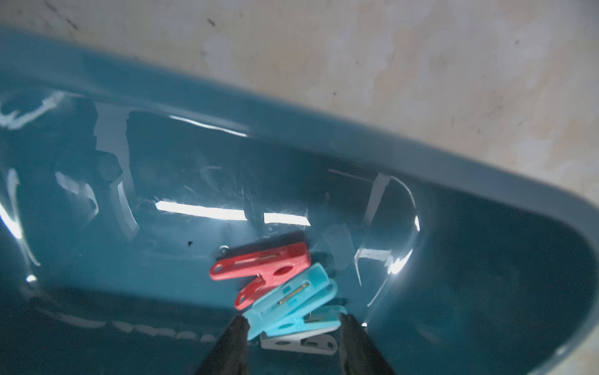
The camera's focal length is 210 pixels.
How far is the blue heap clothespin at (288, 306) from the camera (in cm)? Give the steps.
Physical span ≈ 2.5 cm
Opposite edges: (276, 287), (297, 320)
Apparent span = √((297 - 276)² + (320 - 287)²) = 39 px
Depth = focal length × physical span / apparent span = 210 × 2.5 / 39 = 13.5 cm
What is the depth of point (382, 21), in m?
0.082
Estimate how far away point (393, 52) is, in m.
0.086
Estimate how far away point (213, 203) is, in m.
0.110
